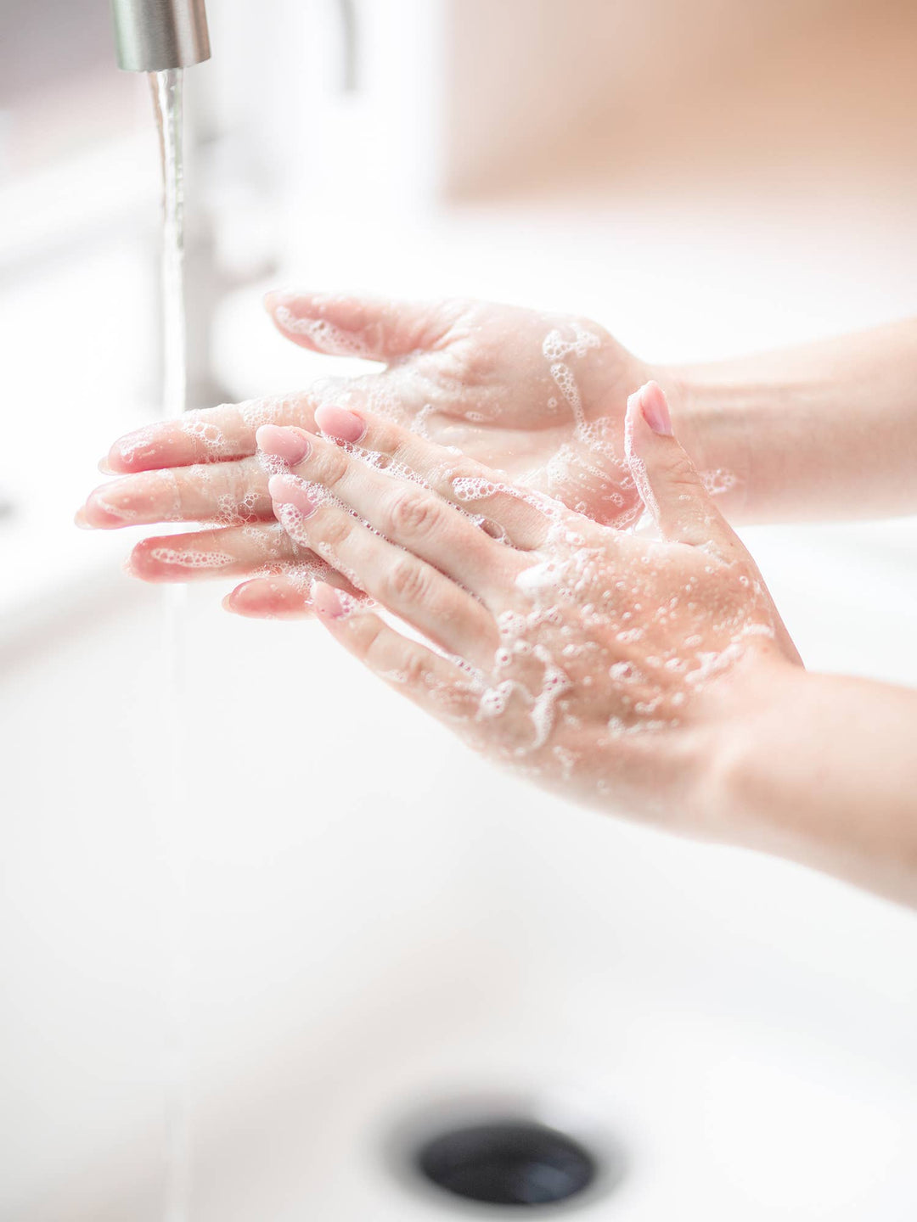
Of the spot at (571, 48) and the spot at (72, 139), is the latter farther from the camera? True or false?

false

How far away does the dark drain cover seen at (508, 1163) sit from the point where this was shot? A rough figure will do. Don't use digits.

eighty-two centimetres

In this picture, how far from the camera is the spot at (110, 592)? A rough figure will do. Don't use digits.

eighty-one centimetres

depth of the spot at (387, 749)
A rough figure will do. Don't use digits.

eighty-nine centimetres

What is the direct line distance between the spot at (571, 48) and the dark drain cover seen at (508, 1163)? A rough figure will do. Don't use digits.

fifty-five centimetres

